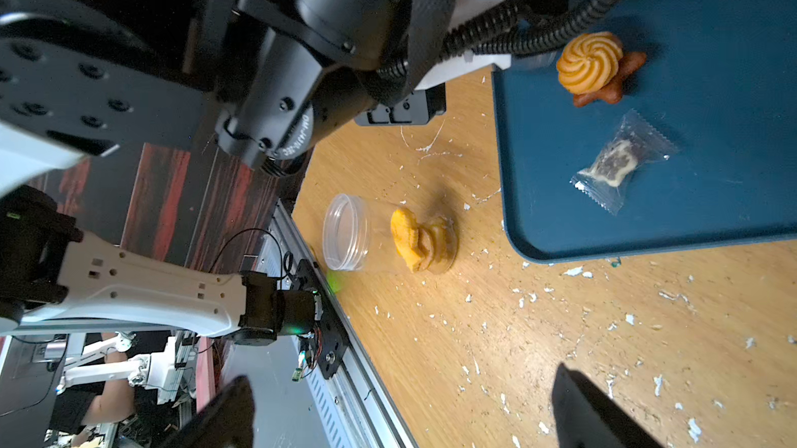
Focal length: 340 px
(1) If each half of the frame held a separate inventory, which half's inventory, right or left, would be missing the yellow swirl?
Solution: left
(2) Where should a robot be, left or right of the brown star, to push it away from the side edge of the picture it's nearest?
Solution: right
